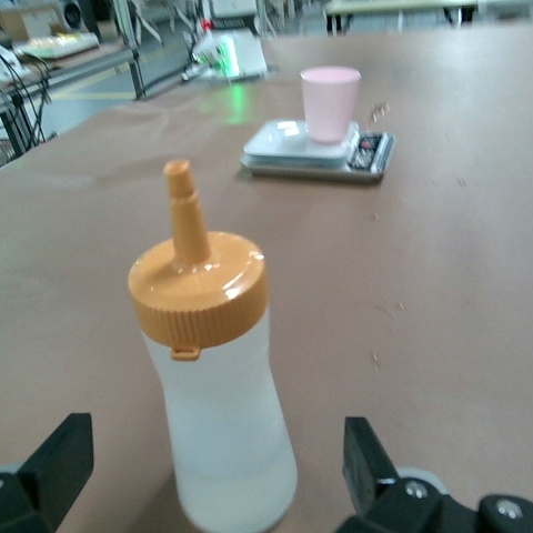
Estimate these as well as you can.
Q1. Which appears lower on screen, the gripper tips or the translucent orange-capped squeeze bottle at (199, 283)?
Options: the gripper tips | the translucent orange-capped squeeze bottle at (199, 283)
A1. the gripper tips

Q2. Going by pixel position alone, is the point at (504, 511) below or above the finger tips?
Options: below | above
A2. below

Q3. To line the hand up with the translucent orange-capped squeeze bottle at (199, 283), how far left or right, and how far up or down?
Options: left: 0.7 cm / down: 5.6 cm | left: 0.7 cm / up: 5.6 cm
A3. left: 0.7 cm / up: 5.6 cm

